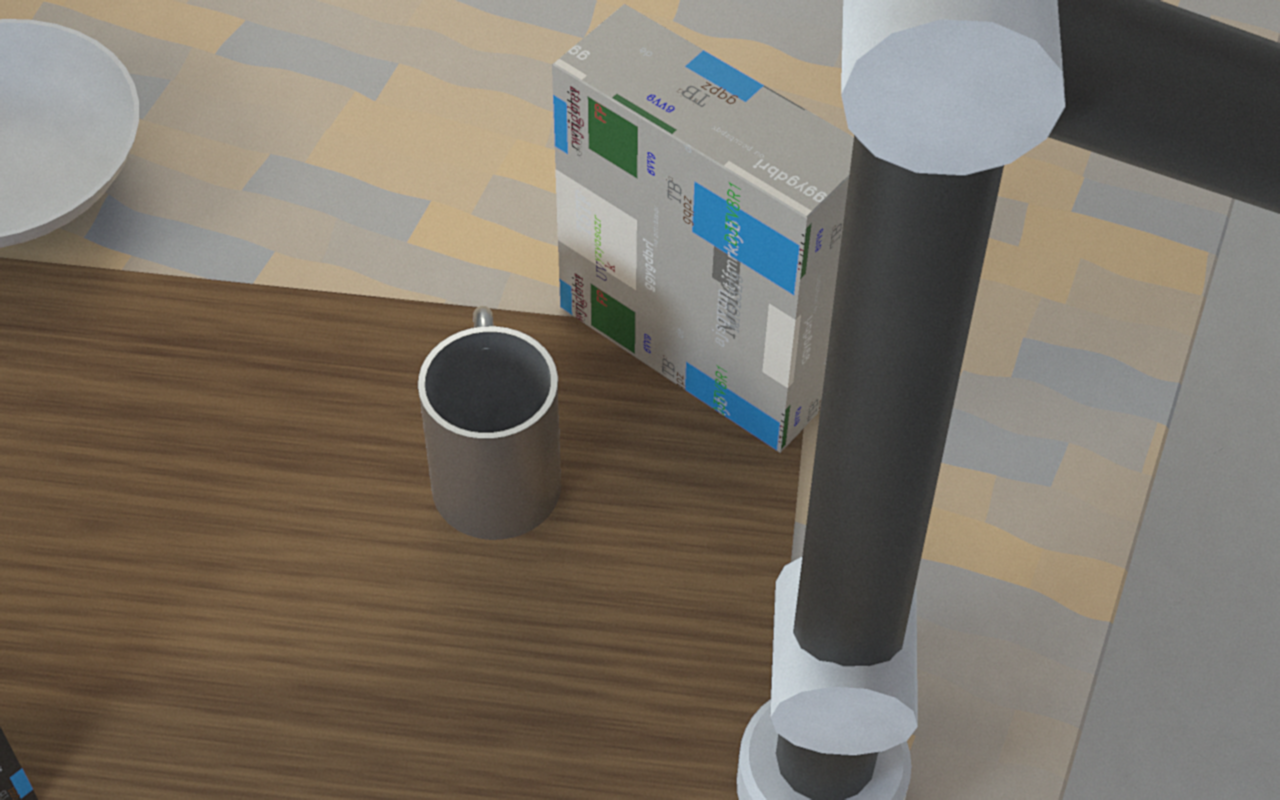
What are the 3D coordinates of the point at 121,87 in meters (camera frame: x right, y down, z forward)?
(-0.303, -0.183, 1.221)

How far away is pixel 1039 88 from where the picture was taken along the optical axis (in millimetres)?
570

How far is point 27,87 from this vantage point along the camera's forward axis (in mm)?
1252

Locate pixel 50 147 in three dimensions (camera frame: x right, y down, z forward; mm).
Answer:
(-349, -150, 1238)

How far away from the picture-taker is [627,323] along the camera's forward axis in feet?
3.728

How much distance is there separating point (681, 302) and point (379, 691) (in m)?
0.252

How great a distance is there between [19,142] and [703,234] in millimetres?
457

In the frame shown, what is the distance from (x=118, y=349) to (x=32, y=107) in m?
0.191

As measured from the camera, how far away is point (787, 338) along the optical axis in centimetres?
104.0

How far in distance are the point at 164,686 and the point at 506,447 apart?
20.8cm

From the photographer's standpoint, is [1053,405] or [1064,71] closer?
[1064,71]

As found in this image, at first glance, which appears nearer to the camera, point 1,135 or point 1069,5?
point 1069,5

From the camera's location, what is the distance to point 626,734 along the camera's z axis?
1.020m

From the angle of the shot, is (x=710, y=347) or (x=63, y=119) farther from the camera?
(x=63, y=119)

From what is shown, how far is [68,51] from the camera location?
4.075 feet

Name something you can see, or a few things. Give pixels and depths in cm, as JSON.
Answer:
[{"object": "mug", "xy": [491, 399], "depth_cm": 109.6}]

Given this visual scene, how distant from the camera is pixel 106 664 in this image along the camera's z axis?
1040 mm

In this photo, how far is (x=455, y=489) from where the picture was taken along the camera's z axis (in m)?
1.056
